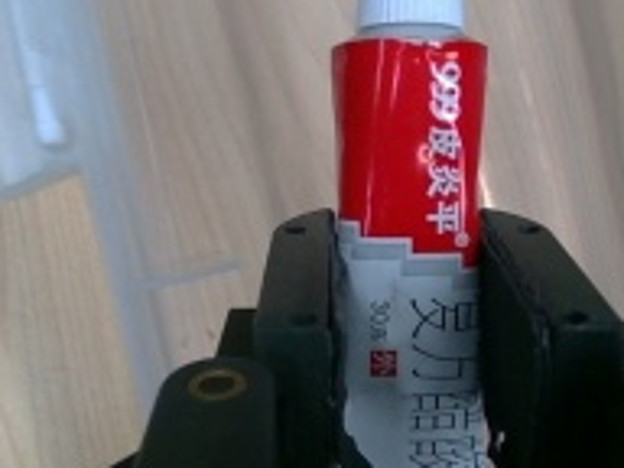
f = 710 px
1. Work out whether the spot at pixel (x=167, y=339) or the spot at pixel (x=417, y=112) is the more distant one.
The spot at pixel (x=167, y=339).
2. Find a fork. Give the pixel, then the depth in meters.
There isn't a fork in this view.
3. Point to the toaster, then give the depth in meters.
This photo doesn't show any toaster.
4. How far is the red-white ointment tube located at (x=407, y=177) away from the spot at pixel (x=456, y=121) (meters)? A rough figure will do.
0.01 m.
